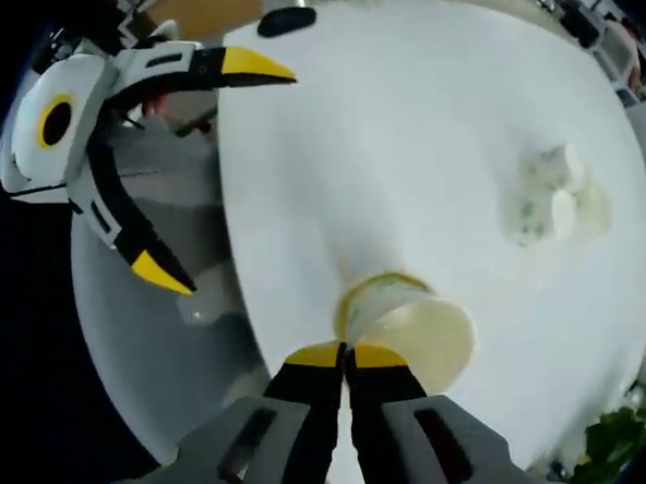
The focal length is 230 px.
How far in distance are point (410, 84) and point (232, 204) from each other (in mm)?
262

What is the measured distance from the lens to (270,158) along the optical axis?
0.25 m

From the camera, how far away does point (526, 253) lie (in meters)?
0.20

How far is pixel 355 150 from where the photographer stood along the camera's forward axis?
23.2cm

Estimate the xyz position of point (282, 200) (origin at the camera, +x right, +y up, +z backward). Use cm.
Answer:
(-4.4, 4.4, -24.1)

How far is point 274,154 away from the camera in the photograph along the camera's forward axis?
0.24 m

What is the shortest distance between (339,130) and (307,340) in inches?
9.17

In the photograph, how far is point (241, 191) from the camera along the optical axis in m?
0.25

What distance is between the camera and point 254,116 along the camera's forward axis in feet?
0.83

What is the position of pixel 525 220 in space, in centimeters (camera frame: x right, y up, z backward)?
(19.8, 2.1, -16.3)

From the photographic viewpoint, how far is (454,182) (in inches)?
8.51

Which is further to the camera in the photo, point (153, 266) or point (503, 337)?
point (503, 337)

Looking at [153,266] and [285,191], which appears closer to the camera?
[153,266]

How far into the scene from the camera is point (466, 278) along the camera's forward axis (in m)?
0.21

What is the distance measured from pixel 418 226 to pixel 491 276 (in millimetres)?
107

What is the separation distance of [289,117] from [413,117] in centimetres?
14.4

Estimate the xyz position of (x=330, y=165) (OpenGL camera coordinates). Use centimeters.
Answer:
(0.7, 8.1, -23.6)

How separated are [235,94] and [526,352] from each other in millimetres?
537

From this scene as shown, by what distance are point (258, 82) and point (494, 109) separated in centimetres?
29.6

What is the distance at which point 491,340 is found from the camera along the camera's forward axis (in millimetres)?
203
